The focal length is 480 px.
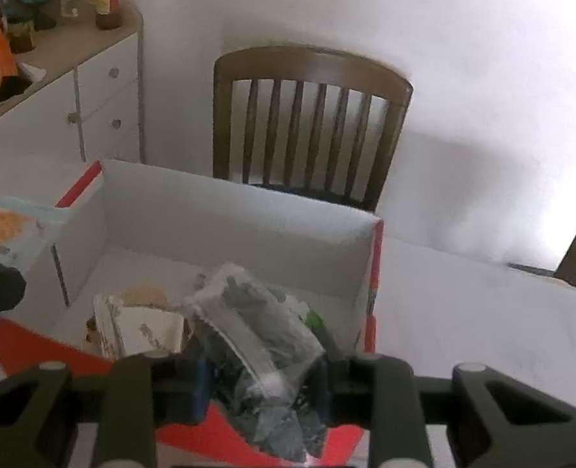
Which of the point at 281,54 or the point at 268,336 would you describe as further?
the point at 281,54

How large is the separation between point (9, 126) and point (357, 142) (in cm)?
78.5

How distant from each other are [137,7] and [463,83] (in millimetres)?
838

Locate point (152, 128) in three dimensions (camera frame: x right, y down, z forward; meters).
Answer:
(-0.382, -0.300, 1.298)

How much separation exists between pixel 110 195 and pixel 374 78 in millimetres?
754

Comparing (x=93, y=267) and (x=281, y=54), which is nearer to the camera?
(x=93, y=267)

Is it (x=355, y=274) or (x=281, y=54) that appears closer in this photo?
(x=355, y=274)

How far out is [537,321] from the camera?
0.50 meters

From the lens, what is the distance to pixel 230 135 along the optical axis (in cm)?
112.6

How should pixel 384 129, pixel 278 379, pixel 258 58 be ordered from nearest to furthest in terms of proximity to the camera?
pixel 278 379
pixel 258 58
pixel 384 129

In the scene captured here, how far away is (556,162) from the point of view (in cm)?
112.2

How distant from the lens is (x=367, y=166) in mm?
1190

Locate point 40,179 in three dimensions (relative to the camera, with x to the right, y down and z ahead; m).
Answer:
(-0.333, -0.073, 0.582)

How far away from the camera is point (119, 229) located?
0.49 meters

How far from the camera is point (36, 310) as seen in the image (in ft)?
1.22

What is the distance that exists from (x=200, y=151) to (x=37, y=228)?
3.783ft

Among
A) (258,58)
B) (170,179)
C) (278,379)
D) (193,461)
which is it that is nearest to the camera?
(278,379)

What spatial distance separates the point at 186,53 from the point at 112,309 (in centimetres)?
94.9

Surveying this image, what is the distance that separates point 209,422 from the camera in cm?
29.6

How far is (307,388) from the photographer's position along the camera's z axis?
4.44 inches

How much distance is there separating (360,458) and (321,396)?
29.3cm

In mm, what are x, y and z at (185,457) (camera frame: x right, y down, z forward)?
(-77, 173, 335)

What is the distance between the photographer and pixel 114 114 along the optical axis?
1.09 meters
